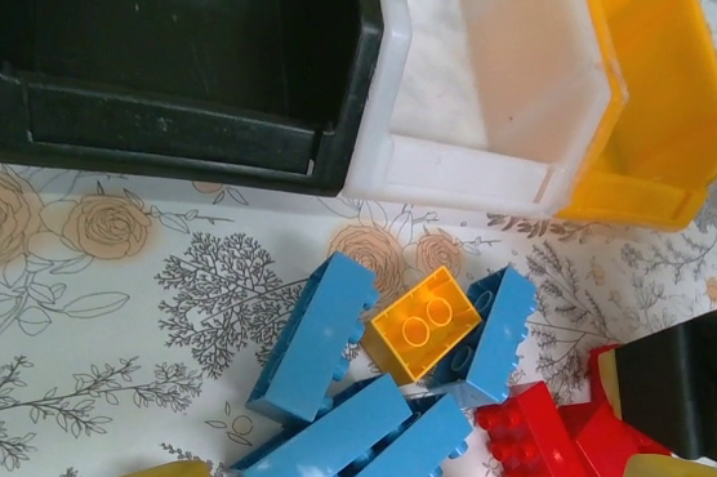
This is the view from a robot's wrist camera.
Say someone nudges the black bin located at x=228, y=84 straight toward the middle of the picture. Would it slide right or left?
right
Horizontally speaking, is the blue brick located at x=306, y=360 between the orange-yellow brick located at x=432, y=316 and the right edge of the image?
no
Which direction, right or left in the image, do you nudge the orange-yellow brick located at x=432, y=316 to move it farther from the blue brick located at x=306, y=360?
right
